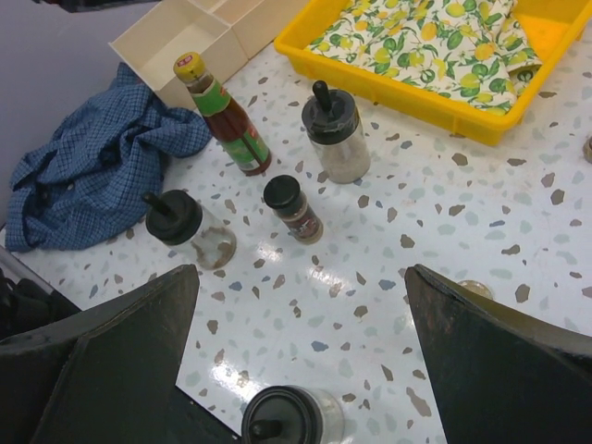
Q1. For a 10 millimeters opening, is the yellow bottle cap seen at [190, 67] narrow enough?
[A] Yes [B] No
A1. B

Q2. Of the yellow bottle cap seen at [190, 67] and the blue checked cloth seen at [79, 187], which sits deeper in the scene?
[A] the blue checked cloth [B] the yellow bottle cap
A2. A

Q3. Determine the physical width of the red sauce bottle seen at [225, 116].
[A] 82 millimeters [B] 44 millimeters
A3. B

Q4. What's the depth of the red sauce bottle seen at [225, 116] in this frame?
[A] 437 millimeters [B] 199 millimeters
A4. A

